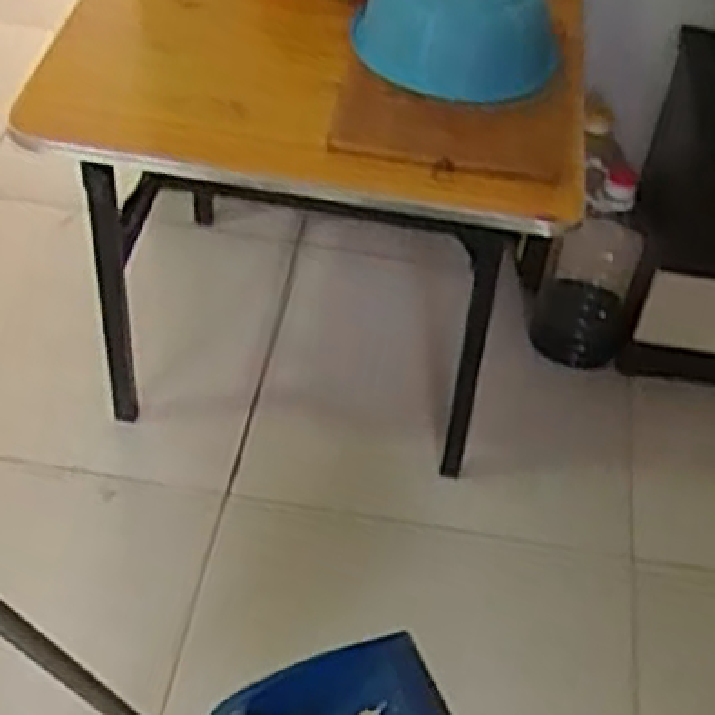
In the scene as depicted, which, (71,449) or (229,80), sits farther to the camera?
(71,449)

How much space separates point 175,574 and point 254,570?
12.5cm

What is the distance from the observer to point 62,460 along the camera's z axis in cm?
171.8

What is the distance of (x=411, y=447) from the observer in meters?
1.729

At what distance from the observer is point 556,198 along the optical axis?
132.9cm

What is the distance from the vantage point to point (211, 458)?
1.725 m

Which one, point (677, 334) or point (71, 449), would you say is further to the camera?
point (677, 334)

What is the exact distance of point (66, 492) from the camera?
1711 mm

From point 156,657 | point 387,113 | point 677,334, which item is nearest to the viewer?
point 387,113

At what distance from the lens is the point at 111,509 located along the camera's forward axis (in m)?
1.704

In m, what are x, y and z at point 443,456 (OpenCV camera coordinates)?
(0.135, 0.155, 1.734)

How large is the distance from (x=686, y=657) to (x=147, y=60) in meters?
1.105

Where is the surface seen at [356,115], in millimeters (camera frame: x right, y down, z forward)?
(1, -308, 1499)

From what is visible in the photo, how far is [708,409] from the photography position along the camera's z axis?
1.914 meters

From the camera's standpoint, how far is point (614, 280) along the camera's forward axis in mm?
1953

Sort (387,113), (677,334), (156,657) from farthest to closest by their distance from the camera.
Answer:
(677,334)
(156,657)
(387,113)

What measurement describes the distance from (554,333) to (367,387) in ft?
1.355

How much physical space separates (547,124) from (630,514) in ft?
2.046

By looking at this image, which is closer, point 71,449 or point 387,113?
point 387,113

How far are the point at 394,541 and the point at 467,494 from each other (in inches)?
5.55

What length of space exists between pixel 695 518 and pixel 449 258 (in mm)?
626

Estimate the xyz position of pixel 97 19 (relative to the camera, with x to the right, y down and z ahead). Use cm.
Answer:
(-36.2, -46.9, 166.6)

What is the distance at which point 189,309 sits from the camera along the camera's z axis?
1.998 m
